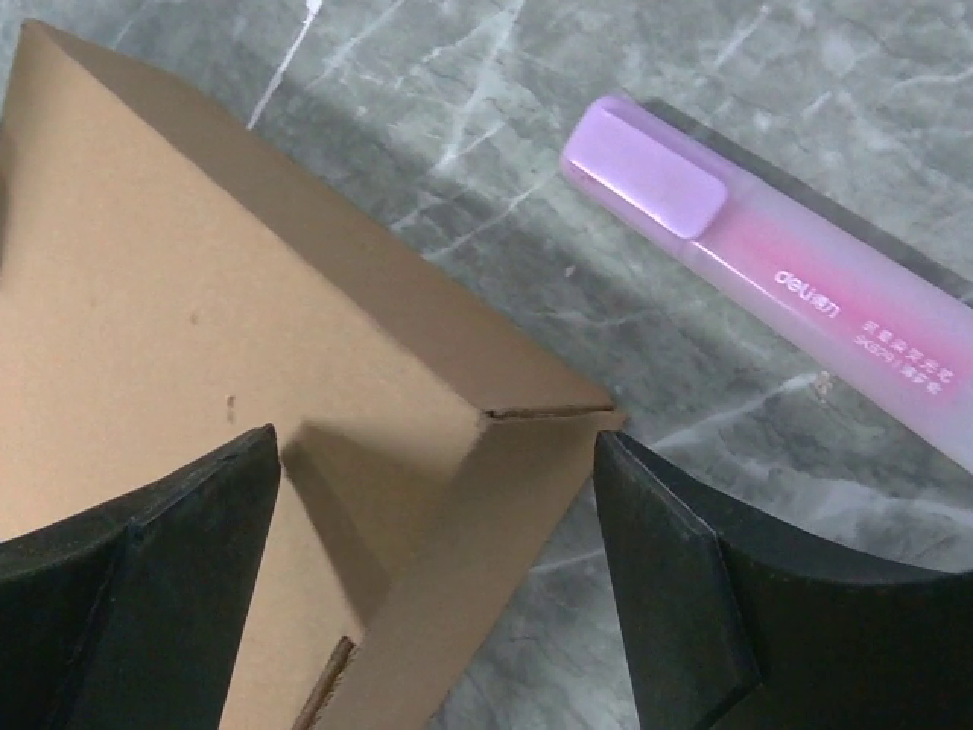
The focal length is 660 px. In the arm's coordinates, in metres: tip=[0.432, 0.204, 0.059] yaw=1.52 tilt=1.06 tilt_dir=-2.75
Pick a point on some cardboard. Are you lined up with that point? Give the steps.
Cardboard: pixel (196, 304)
Spot straight below the gripper: (436, 444)
Gap right in the image ≈ -0.071 m
Gap up in the image ≈ 0.034 m
Image right, in the arm's axes = (cos(yaw), sin(yaw)) = (cos(1.52), sin(1.52)) = (0.051, 0.999)
Image up, in the arm's axes = (-sin(yaw), cos(yaw)) = (-0.999, 0.051)
Move = gap right × image right + gap up × image up = -0.071 × (0.051, 0.999) + 0.034 × (-0.999, 0.051) = (-0.038, -0.069) m
Goal = tip + move = (0.432, 0.204) + (-0.038, -0.069) = (0.394, 0.135) m
Distance to move = √((-0.038)² + (-0.069)²) = 0.079 m
Lined up (within 0.02 m)? 0.079 ≥ 0.02, so no
